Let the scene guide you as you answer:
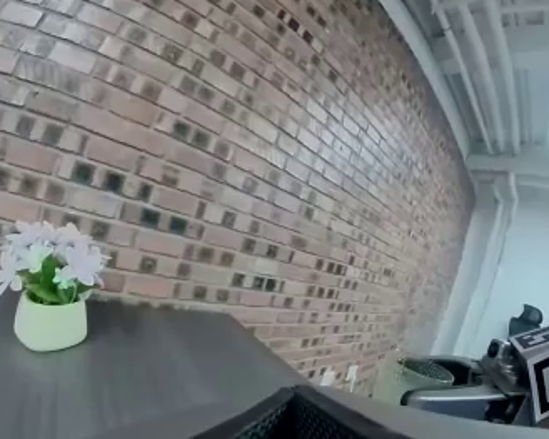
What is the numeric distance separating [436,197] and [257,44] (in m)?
1.693

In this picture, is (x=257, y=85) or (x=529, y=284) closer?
(x=257, y=85)

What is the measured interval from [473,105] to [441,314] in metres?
2.223

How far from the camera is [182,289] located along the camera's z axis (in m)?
0.703

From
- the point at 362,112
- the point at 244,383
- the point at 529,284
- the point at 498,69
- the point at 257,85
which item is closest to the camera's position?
the point at 244,383

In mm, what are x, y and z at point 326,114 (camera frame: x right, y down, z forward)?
(194, -415, 952)

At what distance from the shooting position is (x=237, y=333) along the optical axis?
2.150ft

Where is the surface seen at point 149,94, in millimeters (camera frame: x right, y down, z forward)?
(-317, -322, 595)

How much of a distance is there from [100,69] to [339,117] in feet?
2.732

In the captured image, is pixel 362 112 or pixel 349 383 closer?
pixel 362 112

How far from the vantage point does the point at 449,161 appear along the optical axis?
1.853m

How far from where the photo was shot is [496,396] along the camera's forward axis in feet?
0.439

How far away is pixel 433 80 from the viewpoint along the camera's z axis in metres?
1.483

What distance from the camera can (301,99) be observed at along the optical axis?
2.868 ft

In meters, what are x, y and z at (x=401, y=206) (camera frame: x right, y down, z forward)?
(0.755, -0.096, 1.405)

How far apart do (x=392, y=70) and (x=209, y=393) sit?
1.570m

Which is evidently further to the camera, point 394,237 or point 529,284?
point 529,284

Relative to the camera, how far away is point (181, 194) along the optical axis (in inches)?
26.63

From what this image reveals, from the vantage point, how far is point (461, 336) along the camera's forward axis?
208.3cm

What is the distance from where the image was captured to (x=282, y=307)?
36.99 inches

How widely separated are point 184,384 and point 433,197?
6.430 feet

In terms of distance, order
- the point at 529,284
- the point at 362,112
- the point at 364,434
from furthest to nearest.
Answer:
the point at 529,284 > the point at 362,112 > the point at 364,434

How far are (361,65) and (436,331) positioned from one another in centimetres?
286.7
